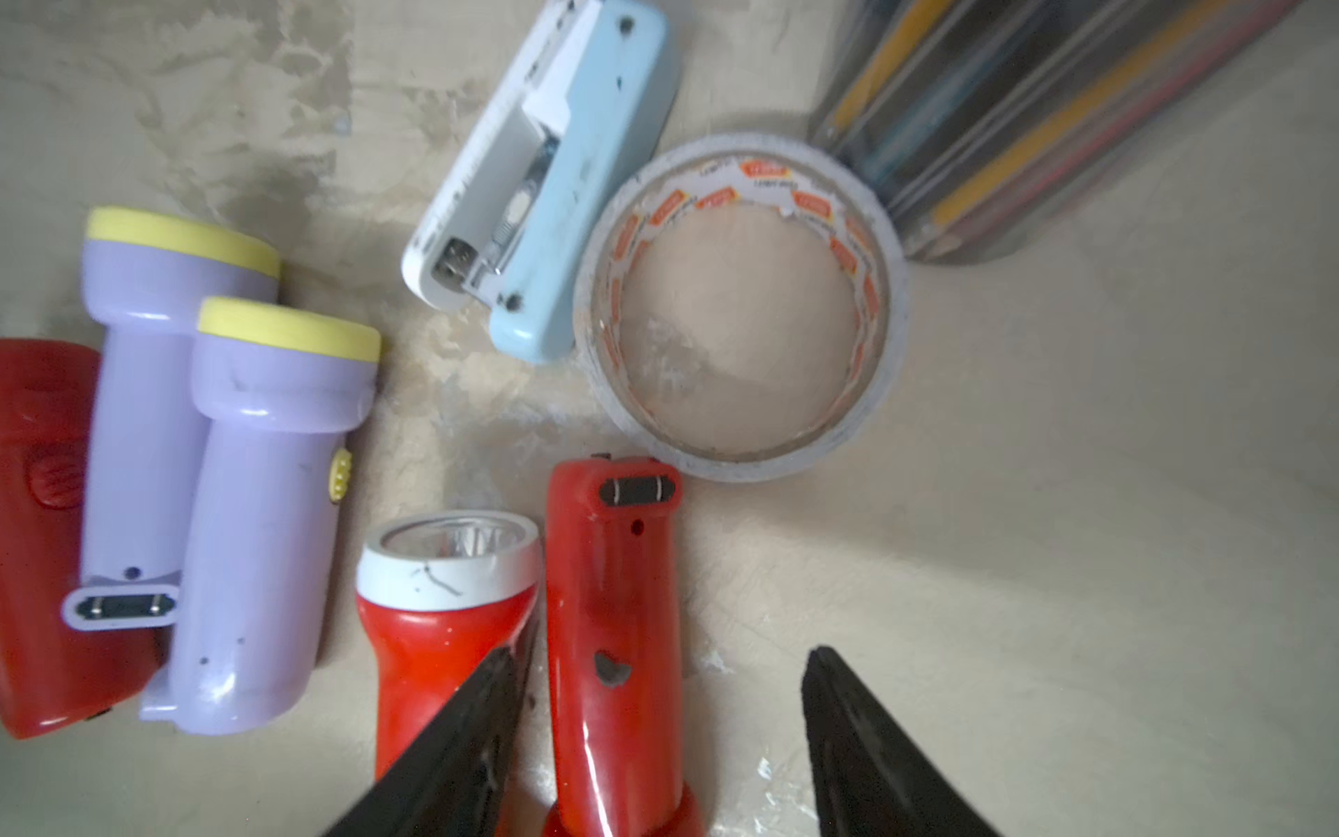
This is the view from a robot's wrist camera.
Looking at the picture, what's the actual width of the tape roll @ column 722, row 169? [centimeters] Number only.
9.1
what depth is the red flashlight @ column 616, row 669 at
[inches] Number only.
4.6
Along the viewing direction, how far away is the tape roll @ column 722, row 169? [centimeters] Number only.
13.7
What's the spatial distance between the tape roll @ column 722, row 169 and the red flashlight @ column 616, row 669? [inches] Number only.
5.1
